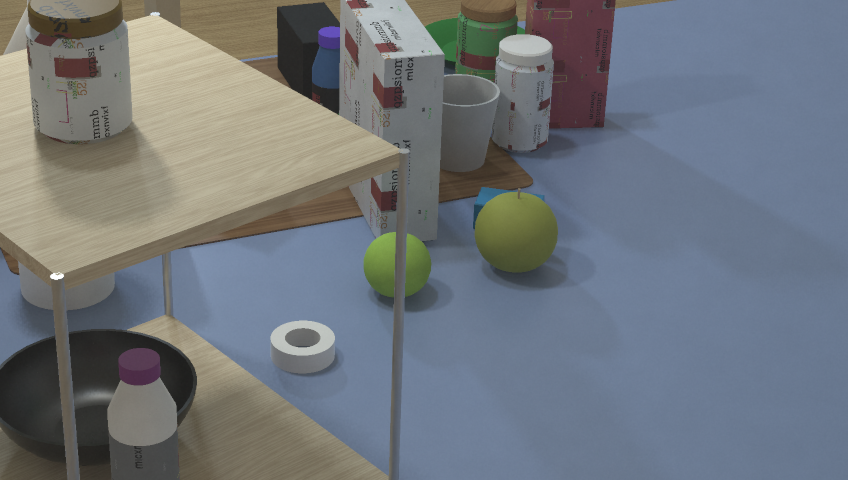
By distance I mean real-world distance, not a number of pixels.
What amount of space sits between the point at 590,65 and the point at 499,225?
0.364m

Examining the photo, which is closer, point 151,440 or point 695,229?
point 151,440

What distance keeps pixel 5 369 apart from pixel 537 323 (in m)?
0.493

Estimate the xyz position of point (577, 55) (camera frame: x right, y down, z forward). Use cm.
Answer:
(17.3, -20.8, 194.6)

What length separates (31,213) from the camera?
114.4 cm

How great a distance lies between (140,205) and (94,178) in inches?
2.04

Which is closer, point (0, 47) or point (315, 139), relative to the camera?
point (315, 139)

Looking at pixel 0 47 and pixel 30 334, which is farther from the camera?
pixel 0 47

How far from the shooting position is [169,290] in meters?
1.578

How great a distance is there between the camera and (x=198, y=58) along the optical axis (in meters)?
1.372

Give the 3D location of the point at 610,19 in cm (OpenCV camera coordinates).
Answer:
(20.8, -24.6, 192.9)

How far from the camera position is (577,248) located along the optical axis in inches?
68.86

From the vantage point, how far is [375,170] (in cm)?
123.1

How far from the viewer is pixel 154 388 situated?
4.150 feet

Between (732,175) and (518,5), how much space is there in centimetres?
251.4

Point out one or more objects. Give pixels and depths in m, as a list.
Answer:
- jar [523,93]: 1.885 m
- bowl [92,390]: 1.469 m

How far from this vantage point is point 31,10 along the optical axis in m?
1.198

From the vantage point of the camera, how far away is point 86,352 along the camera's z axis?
1478mm
